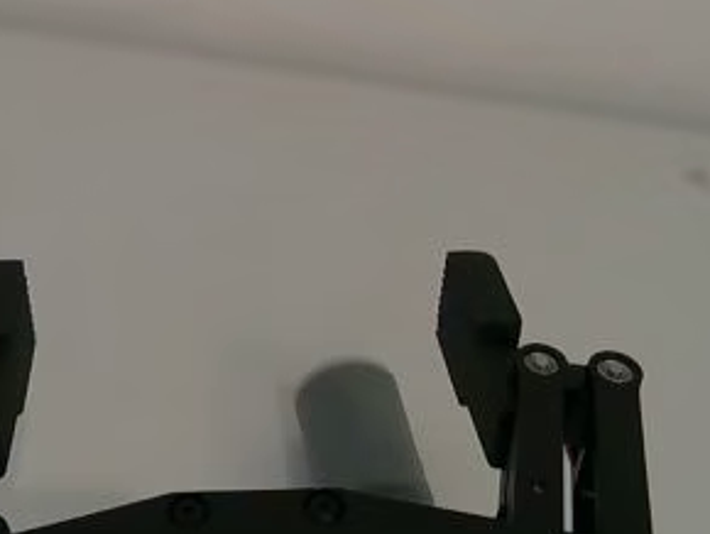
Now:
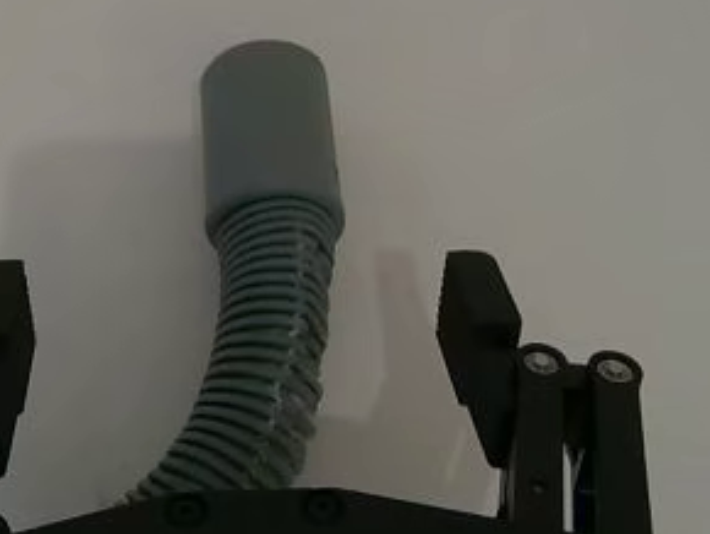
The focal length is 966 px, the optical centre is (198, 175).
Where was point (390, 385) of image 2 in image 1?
out of view
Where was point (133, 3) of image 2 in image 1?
[218, 331]
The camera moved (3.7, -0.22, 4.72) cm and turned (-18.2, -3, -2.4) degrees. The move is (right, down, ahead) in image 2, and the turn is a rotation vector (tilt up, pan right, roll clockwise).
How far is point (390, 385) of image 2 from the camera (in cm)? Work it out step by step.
Same point in image 1: out of view, so can't triangulate
Depth ≈ 17.5 cm
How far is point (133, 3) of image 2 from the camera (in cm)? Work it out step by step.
Same point in image 1: (218, 331)
Lens distortion: small
With the camera's turn undone = (218, 331) rotated by (18.2, 3, 2.4) degrees = (269, 23)
Disparity in x = 269 - 133 = 136 px
Pixels from centre = 269 - 198 = 71 px
Depth = (focal length · move right - pixels from centre · move ahead) / disparity = (966 · 3.7 - 71 · 4.72) / 136 = (3574.2 - 335.12) / 136 = 3239.08 / 136 = 23.8 cm
